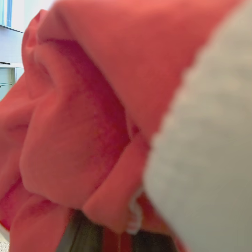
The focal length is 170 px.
### Who's closer to the camera, the surface at (21, 25) or the surface at (1, 13)?
surface at (1, 13)

### The surface at (6, 56) is how far from the camera? Answer in metres. Just the number.
1.89

### From this vantage point, how far off is the surface at (6, 42)? Answer in metres. Just the number.
1.84

### I want to know how far the surface at (4, 53) is from the camera. Answer in metres. Just the number.
1.85

### dist the surface at (4, 53) to the surface at (1, 13)? Answer in metres. Just the number.
0.41

### Estimate, in the real 3D scene, the distance from the surface at (21, 25) to the surface at (6, 42). Answer in metres. Just the number.
0.29

